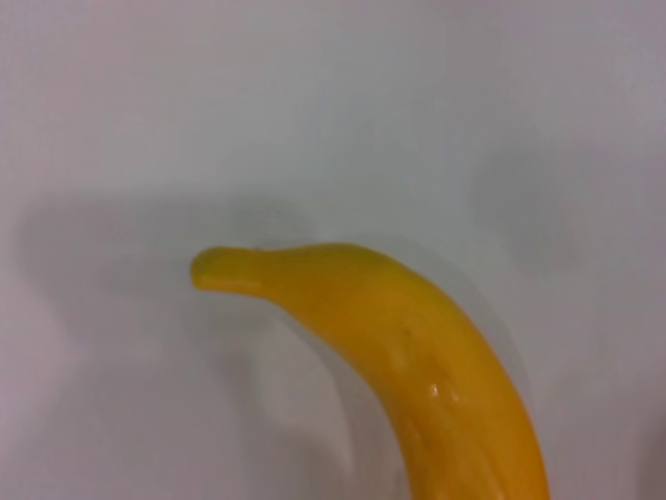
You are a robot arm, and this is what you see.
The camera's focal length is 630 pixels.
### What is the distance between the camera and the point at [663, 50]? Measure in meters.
Approximately 0.208 meters

